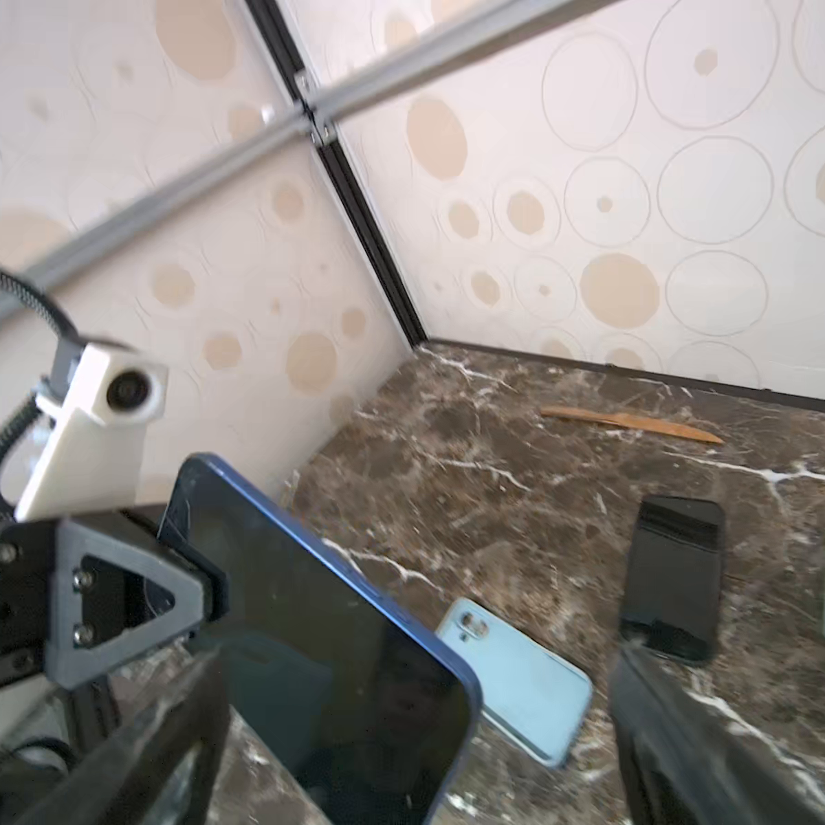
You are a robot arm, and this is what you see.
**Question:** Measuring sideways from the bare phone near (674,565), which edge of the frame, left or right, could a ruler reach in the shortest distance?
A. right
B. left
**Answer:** A

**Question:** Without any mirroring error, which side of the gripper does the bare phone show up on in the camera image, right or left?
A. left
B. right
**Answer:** B

